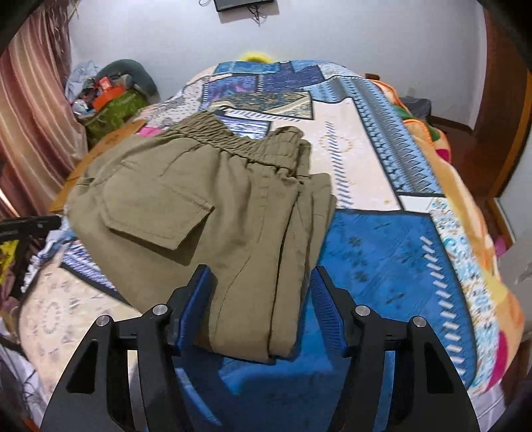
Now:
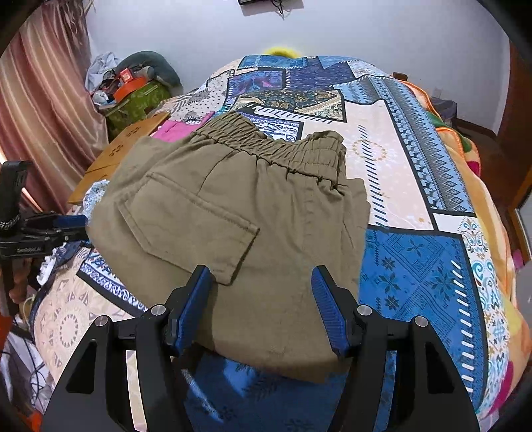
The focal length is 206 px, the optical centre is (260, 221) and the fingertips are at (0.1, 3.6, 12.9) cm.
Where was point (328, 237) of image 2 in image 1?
[280, 217]
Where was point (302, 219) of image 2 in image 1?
[256, 202]
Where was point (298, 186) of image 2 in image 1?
[256, 174]
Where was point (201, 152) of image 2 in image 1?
[170, 144]
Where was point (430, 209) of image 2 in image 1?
[396, 192]
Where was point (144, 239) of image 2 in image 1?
[113, 217]
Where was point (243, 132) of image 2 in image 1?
[212, 129]
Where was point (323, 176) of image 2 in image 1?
[281, 165]
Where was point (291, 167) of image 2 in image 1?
[250, 158]
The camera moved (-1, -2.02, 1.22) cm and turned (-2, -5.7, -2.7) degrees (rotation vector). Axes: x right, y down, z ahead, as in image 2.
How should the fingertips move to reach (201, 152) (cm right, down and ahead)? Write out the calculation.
In image 1: (170, 144)
Lens distortion: too large to triangulate
Estimated depth ≈ 17.4 cm
Right of the camera ≈ -5.3 cm
Down from the camera ≈ -6.2 cm
From the fingertips = (right, down, depth) - fingertips = (-5.3, -6.2, 17.4) - (0.1, 3.6, 12.9) = (-5.4, -9.8, 4.5) cm
Is that point where the fingertips would close? no
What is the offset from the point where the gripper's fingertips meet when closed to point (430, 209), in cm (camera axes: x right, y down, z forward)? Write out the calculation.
In image 1: (396, 192)
Lens distortion: too large to triangulate
Estimated depth ≈ 17.8 cm
Right of the camera ≈ 19.8 cm
Down from the camera ≈ -1.4 cm
From the fingertips = (right, down, depth) - fingertips = (19.8, -1.4, 17.8) - (0.1, 3.6, 12.9) = (19.7, -5.0, 4.9) cm
Is that point where the fingertips would close? no
